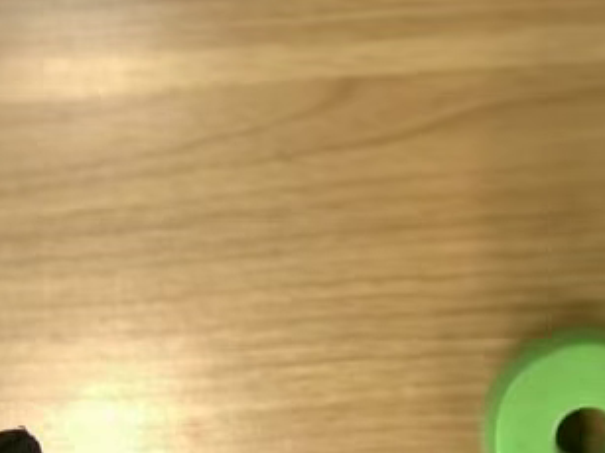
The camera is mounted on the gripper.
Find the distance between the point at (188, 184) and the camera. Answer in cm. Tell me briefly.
In this image, the depth of the point at (188, 184) is roughly 22.7 cm.

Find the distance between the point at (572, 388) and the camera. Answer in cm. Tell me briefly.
In this image, the depth of the point at (572, 388) is roughly 18.6 cm.

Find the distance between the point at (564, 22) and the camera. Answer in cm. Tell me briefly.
In this image, the depth of the point at (564, 22) is roughly 20.6 cm.

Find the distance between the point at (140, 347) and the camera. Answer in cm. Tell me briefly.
In this image, the depth of the point at (140, 347) is roughly 22.9 cm.

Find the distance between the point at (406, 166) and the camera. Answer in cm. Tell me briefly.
In this image, the depth of the point at (406, 166) is roughly 21.4 cm.

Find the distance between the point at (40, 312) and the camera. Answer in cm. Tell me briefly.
In this image, the depth of the point at (40, 312) is roughly 23.5 cm.

